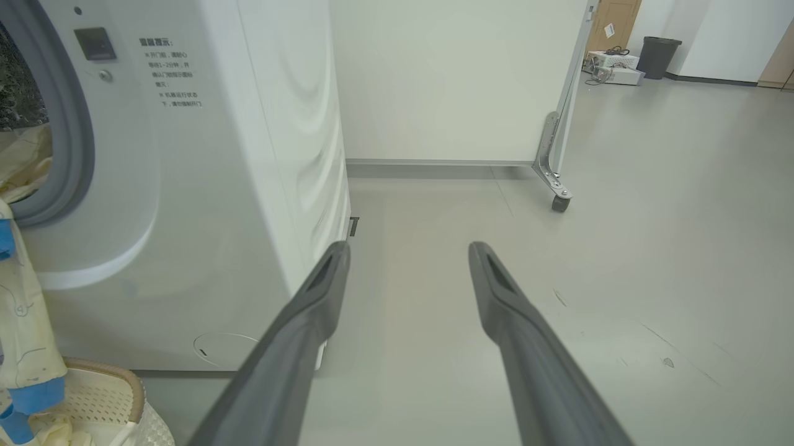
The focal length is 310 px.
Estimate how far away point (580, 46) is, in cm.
64.4
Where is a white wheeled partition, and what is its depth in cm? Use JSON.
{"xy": [459, 80], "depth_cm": 67.4}
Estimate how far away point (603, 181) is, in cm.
86.5
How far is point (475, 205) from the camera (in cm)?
76.0
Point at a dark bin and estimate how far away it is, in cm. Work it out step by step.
Position in the image: (658, 54)
Opposite edges: (640, 54), (670, 61)
Size in pixels = √((670 - 640)² + (61 - 54)²) = 31 px
Actual size ≈ 25.0 cm
Depth = focal length · actual size / size in pixels = 310 · 25.0 / 31 = 250.0 cm
